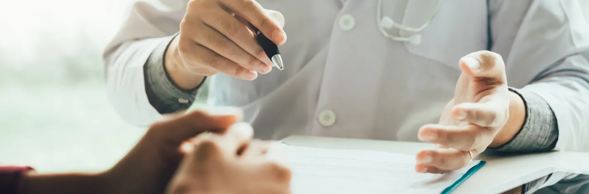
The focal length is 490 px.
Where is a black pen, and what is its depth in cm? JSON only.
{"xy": [269, 48], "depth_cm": 51.9}
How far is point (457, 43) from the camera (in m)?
0.750
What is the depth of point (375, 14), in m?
0.744
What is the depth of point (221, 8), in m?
0.545
